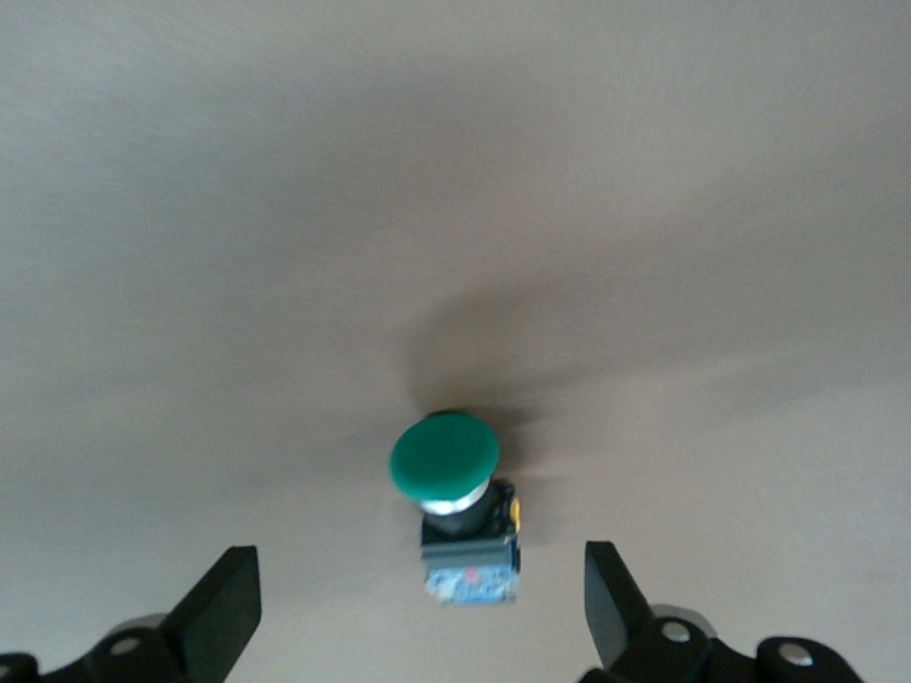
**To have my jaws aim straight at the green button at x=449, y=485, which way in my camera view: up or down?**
Up

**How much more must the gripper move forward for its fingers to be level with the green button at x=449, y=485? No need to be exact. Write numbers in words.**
Two centimetres

